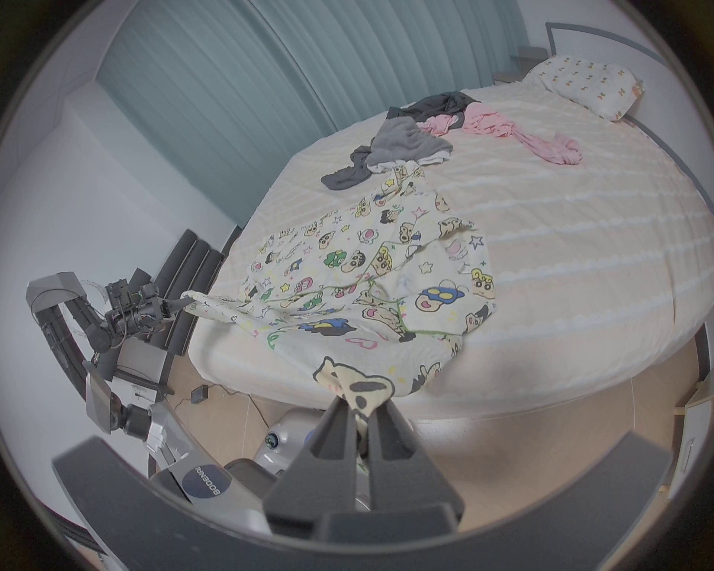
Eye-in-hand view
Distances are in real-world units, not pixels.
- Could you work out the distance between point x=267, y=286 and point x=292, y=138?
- 1.57m
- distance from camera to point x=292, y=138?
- 1.35m
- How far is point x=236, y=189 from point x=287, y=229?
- 1.85m
